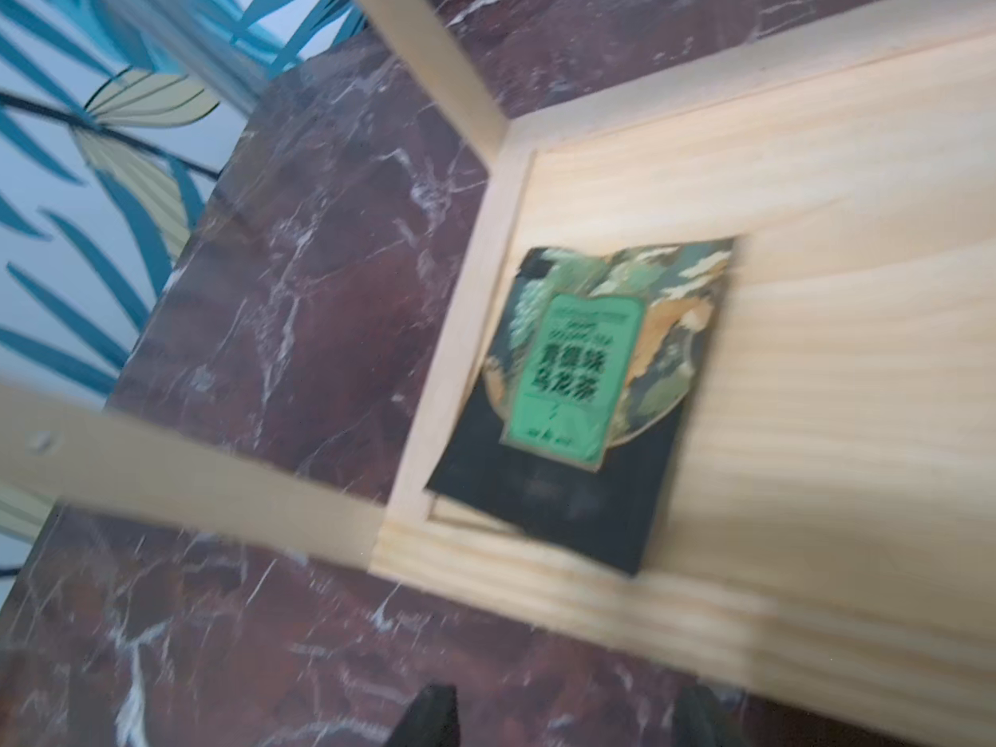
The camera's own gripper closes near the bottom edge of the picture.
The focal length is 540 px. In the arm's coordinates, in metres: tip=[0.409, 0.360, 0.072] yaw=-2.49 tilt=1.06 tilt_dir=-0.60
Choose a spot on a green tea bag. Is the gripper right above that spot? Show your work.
Green tea bag: at (586, 381)
Going straight down, the gripper lands at: (644, 716)
Error right in the image ~ -0.008 m
Error up in the image ~ 0.082 m
Image right, in the arm's axes = (cos(yaw), sin(yaw)) = (cos(-2.49), sin(-2.49)) = (-0.795, -0.606)
Image up, in the arm's axes = (-sin(yaw), cos(yaw)) = (0.606, -0.795)
Move = error right * image right + error up * image up = -0.008 * (-0.795, -0.606) + 0.082 * (0.606, -0.795) = (0.056, -0.060) m
Target = tip + move = (0.409, 0.360) + (0.056, -0.060) = (0.465, 0.300) m
Distance to move = sqrt(0.056**2 + (-0.060)**2) = 0.082 m
Lined up (within 0.02 m)? 0.082 >= 0.02, so no
